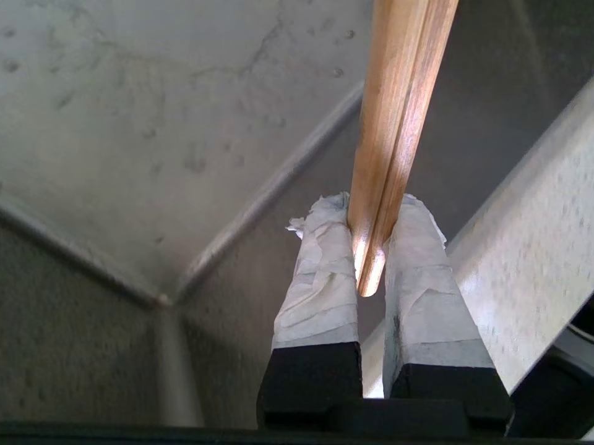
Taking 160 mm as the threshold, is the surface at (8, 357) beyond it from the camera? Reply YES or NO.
YES

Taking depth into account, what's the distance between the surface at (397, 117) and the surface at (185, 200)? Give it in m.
about 0.298 m

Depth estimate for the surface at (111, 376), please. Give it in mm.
about 241 mm

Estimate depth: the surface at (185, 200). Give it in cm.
about 35.7 cm

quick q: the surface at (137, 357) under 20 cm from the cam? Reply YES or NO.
NO

